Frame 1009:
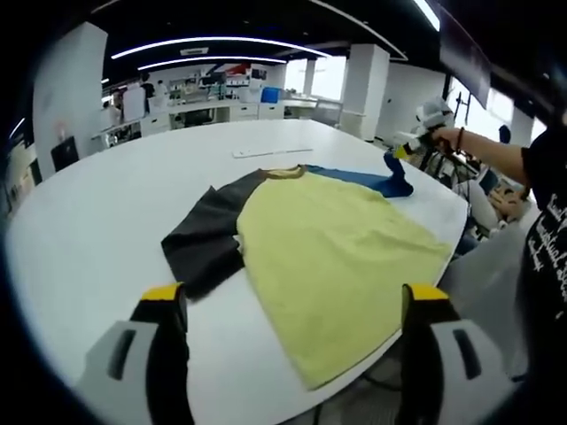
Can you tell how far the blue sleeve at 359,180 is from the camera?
50.5 centimeters
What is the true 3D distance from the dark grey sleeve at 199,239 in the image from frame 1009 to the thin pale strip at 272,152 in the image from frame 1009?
43.2 centimeters
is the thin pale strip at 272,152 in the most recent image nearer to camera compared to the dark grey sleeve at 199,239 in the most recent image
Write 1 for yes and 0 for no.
0
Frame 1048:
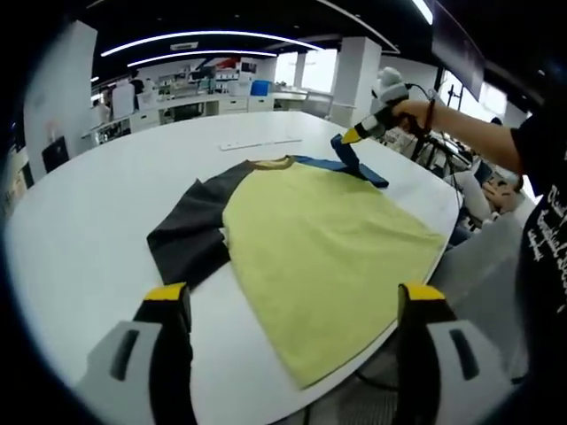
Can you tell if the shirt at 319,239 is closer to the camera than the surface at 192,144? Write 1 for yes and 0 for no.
1
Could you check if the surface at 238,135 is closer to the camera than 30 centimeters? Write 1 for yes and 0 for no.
0
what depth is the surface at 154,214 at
27.8 centimeters
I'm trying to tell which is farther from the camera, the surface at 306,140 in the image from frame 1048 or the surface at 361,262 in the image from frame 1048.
the surface at 306,140 in the image from frame 1048
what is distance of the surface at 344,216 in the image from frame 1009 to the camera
35.7 centimeters
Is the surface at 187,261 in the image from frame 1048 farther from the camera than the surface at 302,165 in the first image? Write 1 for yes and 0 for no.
0
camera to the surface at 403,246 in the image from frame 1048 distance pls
28.3 centimeters
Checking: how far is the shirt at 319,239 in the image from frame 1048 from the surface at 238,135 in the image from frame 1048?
54.5 centimeters
